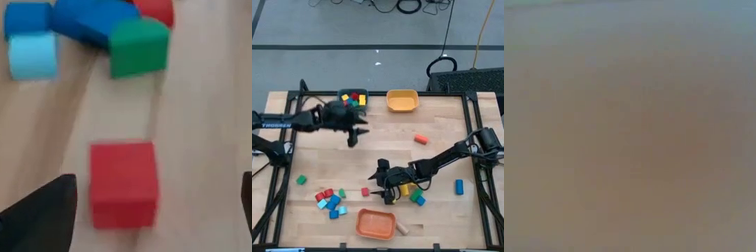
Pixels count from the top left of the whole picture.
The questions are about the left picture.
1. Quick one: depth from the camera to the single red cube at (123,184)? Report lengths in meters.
Depth: 0.137 meters.
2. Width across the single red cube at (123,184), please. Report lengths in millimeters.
It's about 28 millimeters across.
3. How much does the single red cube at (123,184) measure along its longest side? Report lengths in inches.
1.6 inches, roughly.
